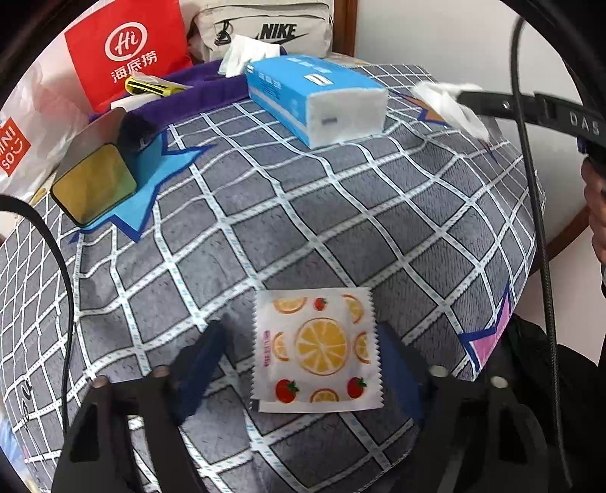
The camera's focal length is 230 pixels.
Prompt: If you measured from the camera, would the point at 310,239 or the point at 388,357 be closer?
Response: point at 388,357

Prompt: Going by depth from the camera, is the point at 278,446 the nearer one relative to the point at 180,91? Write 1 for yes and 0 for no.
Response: 1

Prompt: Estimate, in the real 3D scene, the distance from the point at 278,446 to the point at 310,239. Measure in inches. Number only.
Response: 4.6

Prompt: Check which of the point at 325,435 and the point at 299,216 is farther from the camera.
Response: point at 299,216

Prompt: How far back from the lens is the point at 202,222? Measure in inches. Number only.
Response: 5.7

